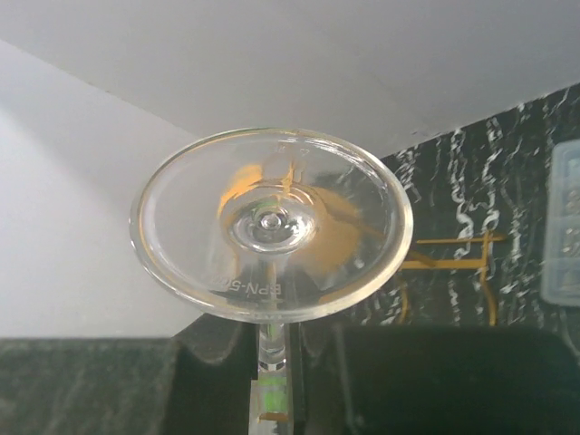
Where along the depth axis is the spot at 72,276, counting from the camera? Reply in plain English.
The depth is 67.9 cm.
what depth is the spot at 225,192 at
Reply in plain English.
Estimated at 10.1 cm.
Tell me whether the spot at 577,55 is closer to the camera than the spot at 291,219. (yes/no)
No
